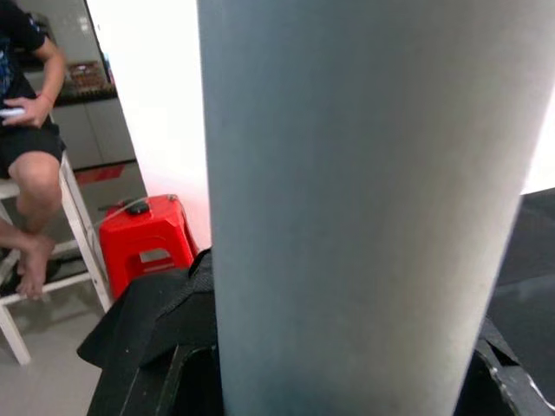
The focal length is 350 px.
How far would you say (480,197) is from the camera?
0.047 m

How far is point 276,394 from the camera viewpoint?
0.183 ft

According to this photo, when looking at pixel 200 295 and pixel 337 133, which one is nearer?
pixel 337 133

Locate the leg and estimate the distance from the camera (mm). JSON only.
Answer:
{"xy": [365, 172], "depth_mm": 43}

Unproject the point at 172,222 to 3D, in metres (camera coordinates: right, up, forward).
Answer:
(-0.301, -0.047, 0.998)

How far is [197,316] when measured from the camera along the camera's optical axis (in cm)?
6.7

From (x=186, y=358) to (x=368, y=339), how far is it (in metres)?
0.031

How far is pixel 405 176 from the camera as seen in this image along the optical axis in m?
0.043

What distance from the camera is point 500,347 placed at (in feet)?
0.214

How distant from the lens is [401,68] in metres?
0.039

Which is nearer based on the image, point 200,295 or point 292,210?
point 292,210

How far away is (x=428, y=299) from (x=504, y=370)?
2.6cm

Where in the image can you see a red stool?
(148, 233)

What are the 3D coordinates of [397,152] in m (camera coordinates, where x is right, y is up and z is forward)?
(0.014, 0.006, 0.042)

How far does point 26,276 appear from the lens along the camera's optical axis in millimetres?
1150

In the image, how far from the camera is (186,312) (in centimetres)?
6.8

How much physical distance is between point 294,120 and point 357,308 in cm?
2.8
